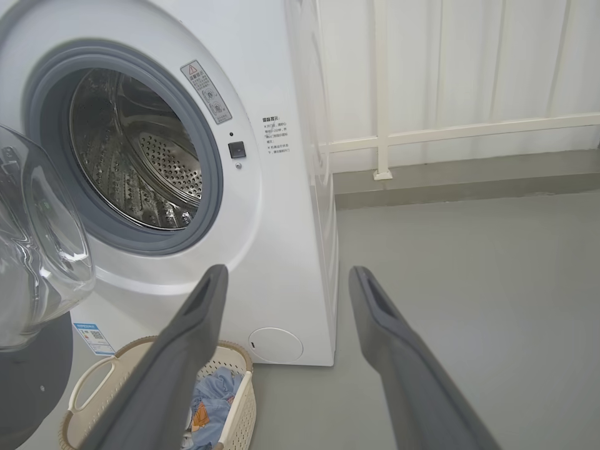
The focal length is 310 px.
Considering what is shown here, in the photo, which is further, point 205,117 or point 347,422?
point 347,422

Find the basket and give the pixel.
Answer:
(238, 365)

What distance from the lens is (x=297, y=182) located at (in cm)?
43.1

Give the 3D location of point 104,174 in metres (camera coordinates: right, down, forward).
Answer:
(-0.473, -0.124, 0.719)

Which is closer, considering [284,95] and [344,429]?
[284,95]

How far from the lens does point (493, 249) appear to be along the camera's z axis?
36.10 inches

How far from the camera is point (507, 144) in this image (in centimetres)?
132.7

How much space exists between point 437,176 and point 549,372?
847 millimetres

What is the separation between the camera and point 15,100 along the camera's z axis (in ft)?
1.471

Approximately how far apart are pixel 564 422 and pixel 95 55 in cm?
88.9

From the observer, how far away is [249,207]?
0.478m

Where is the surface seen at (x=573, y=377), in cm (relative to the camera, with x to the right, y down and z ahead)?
(48.8, 27.2, 54.2)

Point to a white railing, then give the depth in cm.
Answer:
(442,131), 125.8 cm

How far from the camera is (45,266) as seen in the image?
306 millimetres

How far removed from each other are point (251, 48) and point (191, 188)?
0.567m

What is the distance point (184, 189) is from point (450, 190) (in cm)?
94.7

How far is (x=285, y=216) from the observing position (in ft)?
1.498

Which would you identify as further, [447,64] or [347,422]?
[447,64]

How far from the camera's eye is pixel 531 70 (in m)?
1.136
